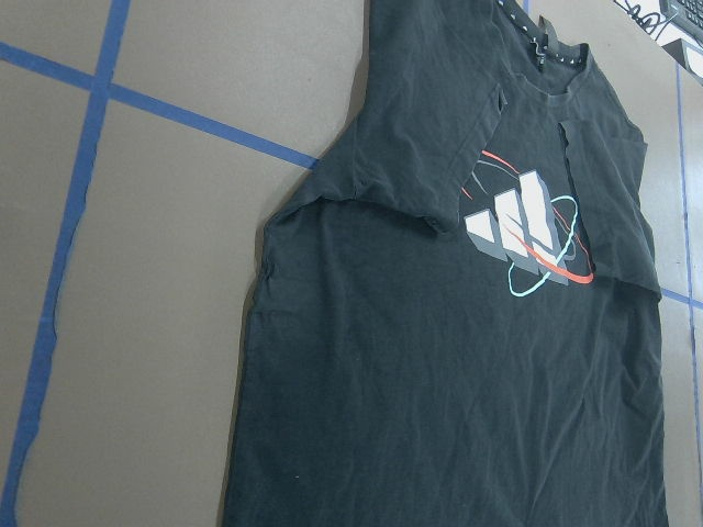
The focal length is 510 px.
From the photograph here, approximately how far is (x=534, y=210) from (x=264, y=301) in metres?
0.325

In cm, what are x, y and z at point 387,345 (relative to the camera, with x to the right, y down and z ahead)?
(2.7, 6.1, 39.3)

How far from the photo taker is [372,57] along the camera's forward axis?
0.422 metres

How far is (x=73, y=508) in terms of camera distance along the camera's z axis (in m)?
0.263

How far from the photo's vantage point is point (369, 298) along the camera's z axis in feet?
1.279

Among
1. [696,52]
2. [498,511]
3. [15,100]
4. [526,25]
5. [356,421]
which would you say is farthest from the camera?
[696,52]

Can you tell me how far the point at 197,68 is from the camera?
0.335m

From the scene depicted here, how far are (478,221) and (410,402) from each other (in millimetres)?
184

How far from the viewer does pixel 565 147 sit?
0.583m

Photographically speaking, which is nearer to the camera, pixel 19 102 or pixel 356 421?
pixel 19 102

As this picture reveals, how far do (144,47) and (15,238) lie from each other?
0.140m

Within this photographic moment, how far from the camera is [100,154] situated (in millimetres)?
293

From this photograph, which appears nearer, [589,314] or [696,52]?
[589,314]

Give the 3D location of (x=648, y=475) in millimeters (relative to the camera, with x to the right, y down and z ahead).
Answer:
(348, 246, 597)

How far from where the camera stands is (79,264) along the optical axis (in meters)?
0.279

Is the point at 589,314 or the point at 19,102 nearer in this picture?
the point at 19,102

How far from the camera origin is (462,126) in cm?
48.1

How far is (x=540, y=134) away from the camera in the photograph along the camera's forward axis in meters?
0.557

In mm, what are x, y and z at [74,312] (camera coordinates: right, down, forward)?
(-150, 25, 275)

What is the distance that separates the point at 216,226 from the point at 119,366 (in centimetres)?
10.2

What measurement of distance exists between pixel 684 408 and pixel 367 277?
21.97 inches

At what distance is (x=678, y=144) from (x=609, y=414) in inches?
18.48

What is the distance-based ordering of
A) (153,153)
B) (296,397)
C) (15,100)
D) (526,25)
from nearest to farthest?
1. (15,100)
2. (153,153)
3. (296,397)
4. (526,25)
